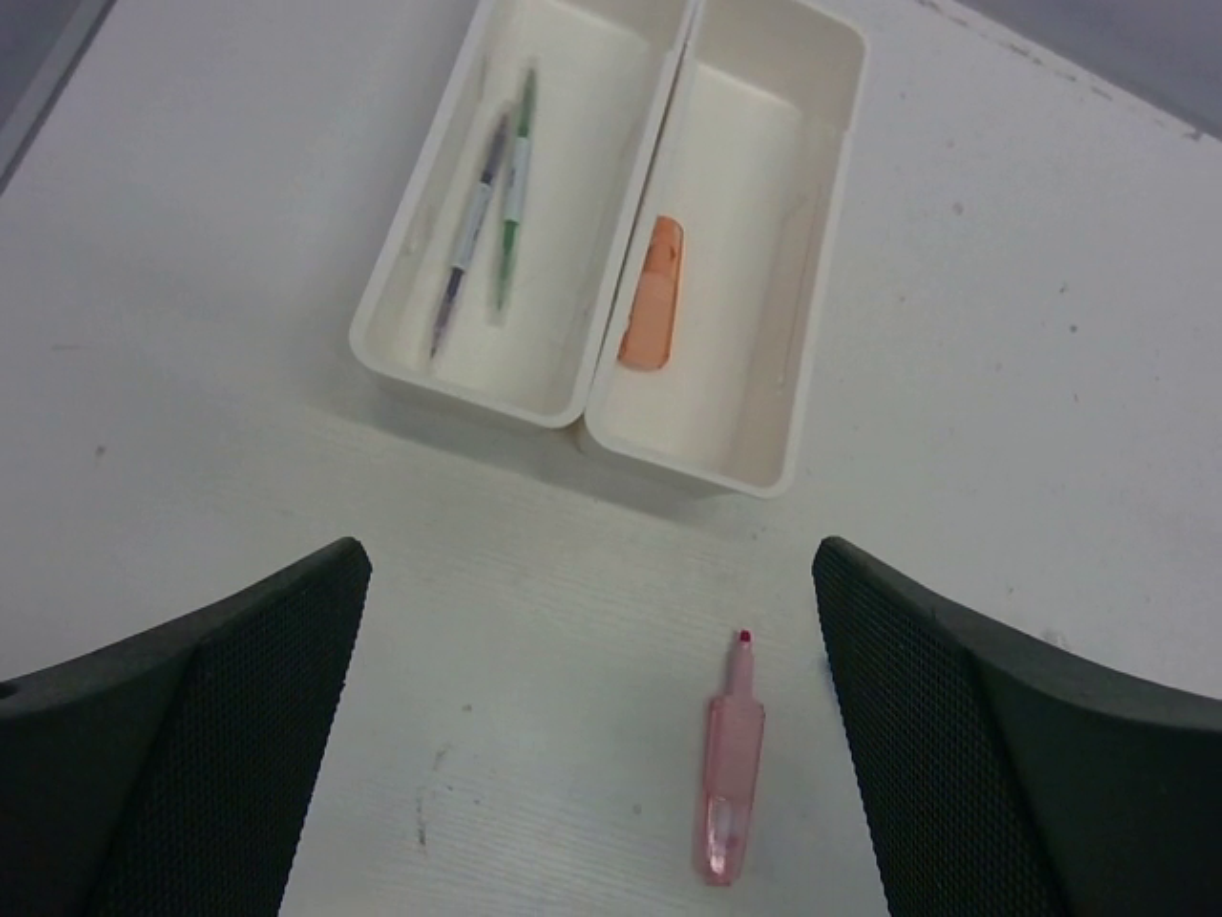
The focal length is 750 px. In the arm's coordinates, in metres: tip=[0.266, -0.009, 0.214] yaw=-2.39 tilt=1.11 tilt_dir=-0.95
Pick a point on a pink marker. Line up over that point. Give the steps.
Pink marker: pixel (732, 776)
Going straight down, the gripper lands at: (483, 625)
Offset right in the image: about 0.117 m
Offset up in the image: about -0.070 m
Image right, in the arm's axes = (cos(yaw), sin(yaw)) = (cos(-2.39), sin(-2.39)) = (-0.731, -0.683)
Image up, in the arm's axes = (-sin(yaw), cos(yaw)) = (0.683, -0.731)
Move = offset right * image right + offset up * image up = 0.117 * (-0.731, -0.683) + (-0.070) * (0.683, -0.731) = (-0.133, -0.029) m
Target = tip + move = (0.266, -0.009) + (-0.133, -0.029) = (0.133, -0.038) m
Length of the move = sqrt((-0.133)^2 + (-0.029)^2) = 0.136 m
Already lined up (within 0.02 m)? 0.136 >= 0.02, so no
